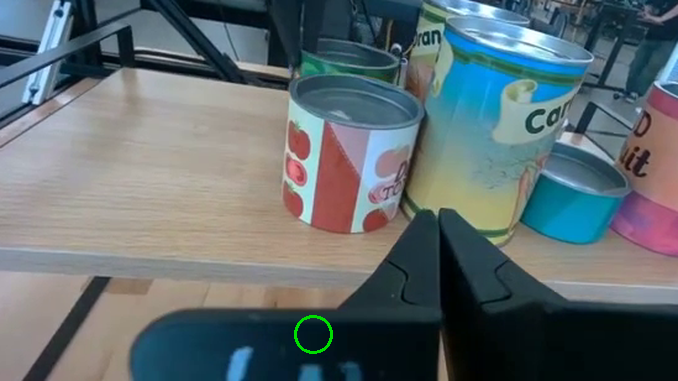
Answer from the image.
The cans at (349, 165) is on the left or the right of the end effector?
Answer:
left
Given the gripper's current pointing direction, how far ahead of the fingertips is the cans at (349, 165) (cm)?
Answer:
6.7
